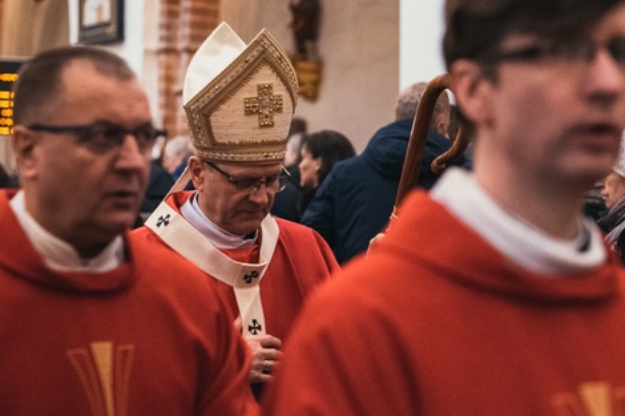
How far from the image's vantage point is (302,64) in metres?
14.1

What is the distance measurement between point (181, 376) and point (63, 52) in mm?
573

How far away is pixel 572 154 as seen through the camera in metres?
1.54

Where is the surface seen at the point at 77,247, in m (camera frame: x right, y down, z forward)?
(-0.38, 0.07, 2.18)

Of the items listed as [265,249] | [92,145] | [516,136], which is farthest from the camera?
[265,249]

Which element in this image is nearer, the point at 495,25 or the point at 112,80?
the point at 495,25

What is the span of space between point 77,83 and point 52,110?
61 mm

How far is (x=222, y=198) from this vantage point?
345 cm

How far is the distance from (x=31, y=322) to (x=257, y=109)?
5.16ft

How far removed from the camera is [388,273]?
158cm

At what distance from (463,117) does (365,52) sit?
39.5 feet

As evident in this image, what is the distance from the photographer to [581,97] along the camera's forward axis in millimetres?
1550

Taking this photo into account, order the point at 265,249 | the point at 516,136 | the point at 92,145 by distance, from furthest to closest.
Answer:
the point at 265,249 → the point at 92,145 → the point at 516,136

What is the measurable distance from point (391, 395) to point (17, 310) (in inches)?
32.7

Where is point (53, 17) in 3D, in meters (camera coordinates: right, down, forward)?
(-3.60, -2.65, 18.63)

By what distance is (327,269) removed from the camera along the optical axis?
11.9 ft

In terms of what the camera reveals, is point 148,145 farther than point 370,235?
No

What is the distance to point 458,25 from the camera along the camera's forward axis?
5.42ft

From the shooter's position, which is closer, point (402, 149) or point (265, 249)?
point (265, 249)

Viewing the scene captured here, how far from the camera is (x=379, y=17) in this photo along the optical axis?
13.5 meters

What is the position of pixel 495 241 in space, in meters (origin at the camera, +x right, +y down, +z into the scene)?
(0.22, 0.04, 1.57)

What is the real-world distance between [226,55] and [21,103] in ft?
5.01

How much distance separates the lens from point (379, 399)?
149cm
